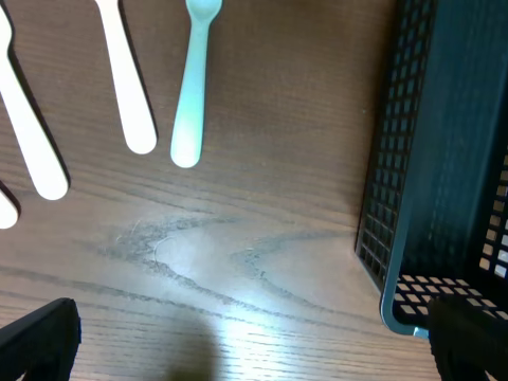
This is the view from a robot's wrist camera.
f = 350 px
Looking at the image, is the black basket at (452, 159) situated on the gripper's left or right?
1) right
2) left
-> 1
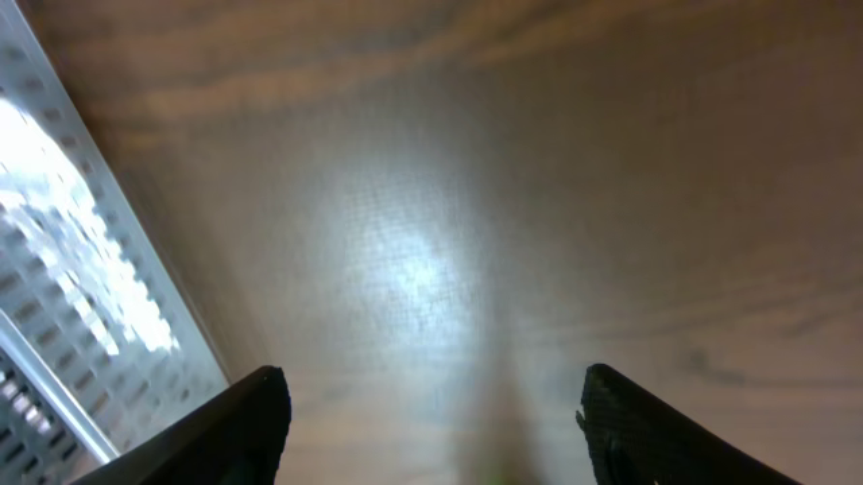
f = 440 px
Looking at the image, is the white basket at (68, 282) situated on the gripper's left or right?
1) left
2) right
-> 1
